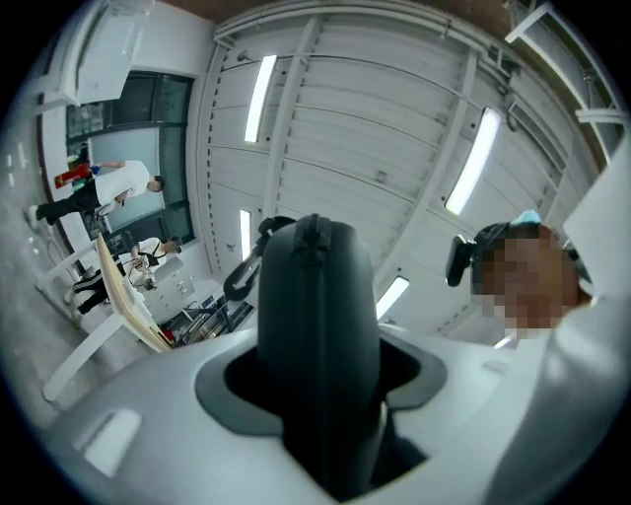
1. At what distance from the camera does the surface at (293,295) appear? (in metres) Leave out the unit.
0.074
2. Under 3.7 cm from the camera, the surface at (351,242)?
Nope
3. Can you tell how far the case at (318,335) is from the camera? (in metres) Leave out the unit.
0.068
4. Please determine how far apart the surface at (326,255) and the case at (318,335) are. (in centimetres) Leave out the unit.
4.2
